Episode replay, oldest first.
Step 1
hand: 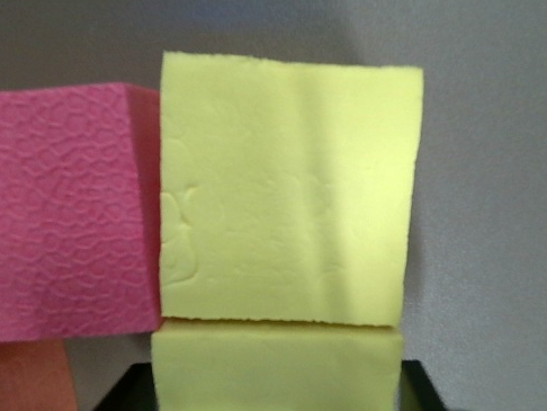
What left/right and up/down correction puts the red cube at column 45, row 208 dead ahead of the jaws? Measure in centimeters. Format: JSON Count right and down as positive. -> {"right_cm": -5.3, "down_cm": -6.6}
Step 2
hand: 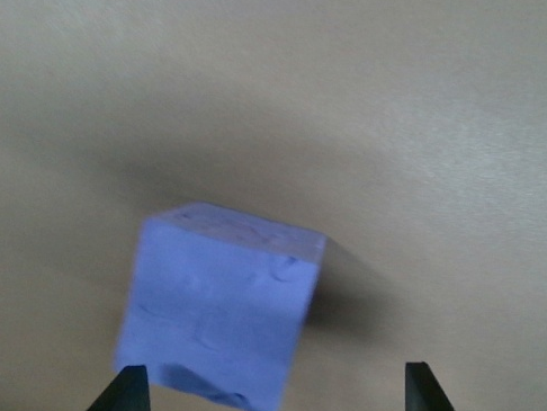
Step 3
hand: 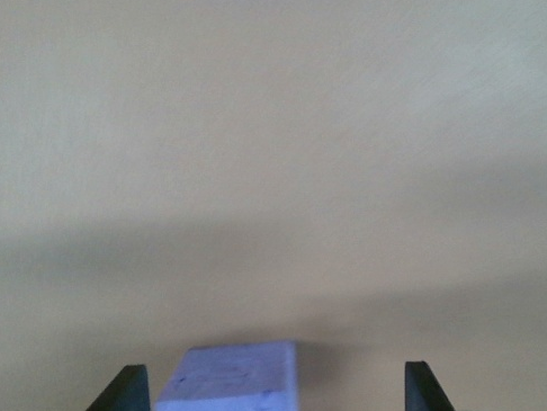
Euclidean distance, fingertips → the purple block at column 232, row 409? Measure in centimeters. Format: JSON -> {"result_cm": 4.5}
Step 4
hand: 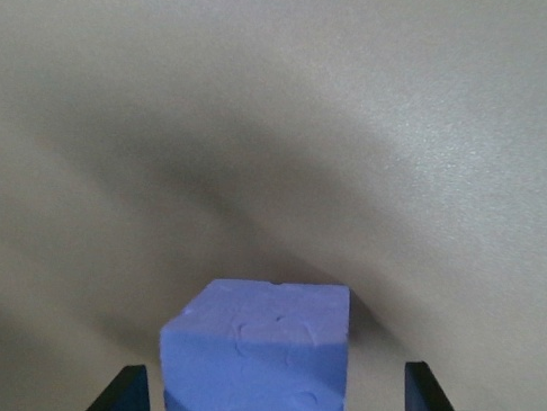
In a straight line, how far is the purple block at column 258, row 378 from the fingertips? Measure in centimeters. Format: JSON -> {"result_cm": 3.6}
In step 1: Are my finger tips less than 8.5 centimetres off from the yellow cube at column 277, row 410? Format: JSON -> {"result": true}
